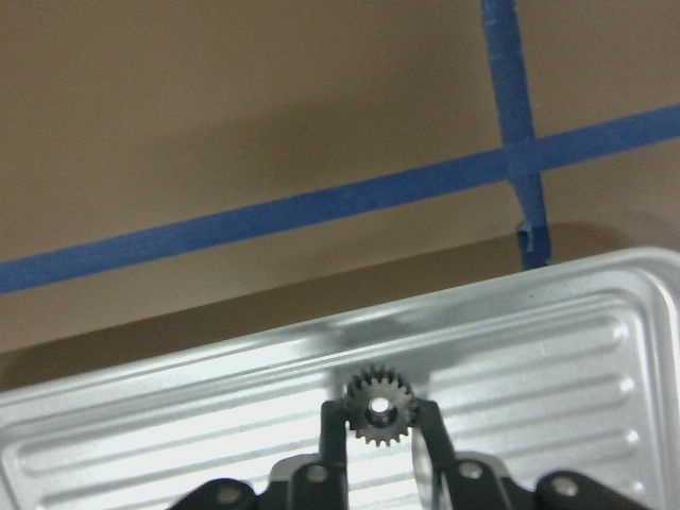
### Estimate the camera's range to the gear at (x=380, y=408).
15.2 cm

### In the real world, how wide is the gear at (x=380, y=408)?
2.2 cm

